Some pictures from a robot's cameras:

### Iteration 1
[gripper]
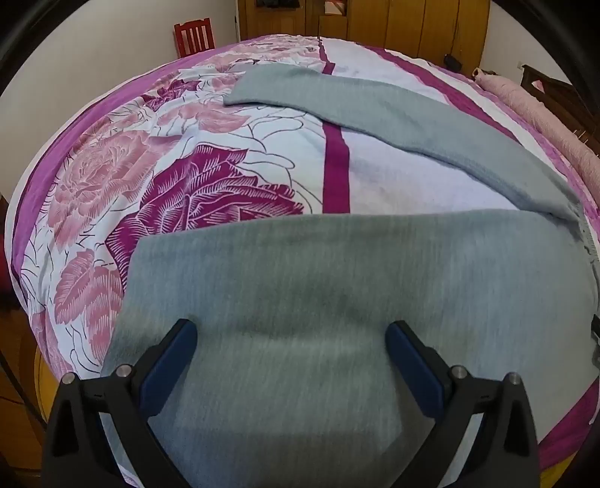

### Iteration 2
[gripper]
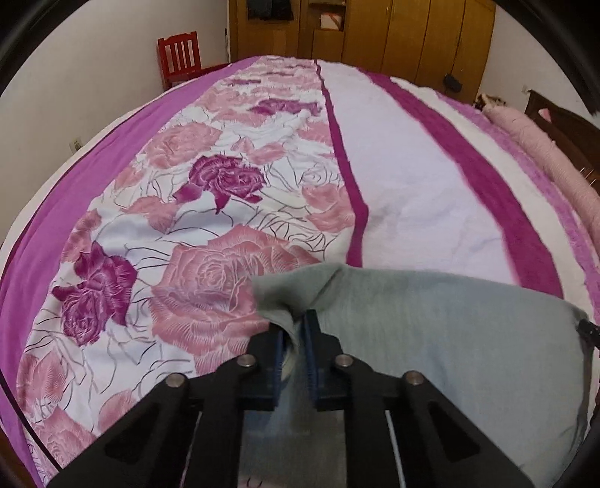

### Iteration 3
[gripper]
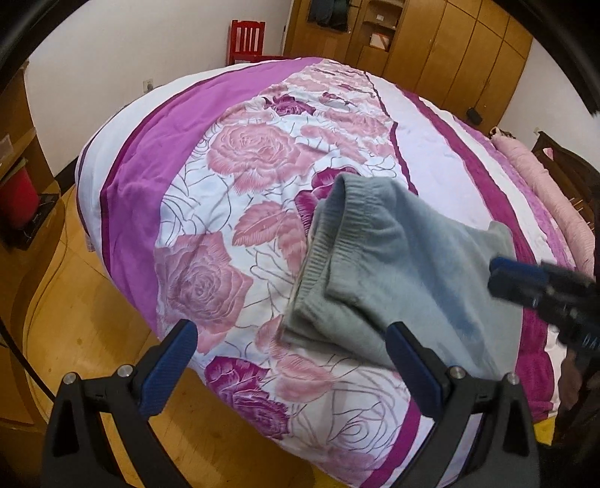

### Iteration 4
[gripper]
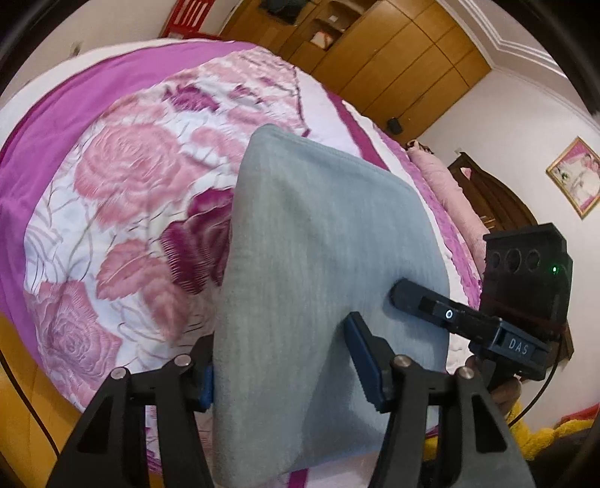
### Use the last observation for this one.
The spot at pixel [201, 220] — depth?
195 mm

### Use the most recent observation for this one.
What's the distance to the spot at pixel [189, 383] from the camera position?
65 mm

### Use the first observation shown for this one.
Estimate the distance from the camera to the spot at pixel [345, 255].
98 mm

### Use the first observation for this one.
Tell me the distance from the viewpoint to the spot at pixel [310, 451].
67 mm

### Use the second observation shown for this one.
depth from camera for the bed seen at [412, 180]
227 mm

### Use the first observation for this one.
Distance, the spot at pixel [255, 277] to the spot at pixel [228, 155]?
85 mm

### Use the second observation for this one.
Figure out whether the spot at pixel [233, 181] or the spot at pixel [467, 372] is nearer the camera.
The spot at pixel [467, 372]

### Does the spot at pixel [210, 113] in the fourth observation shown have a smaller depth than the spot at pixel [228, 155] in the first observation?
No

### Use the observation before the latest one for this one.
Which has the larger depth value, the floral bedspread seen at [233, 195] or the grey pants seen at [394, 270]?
The floral bedspread

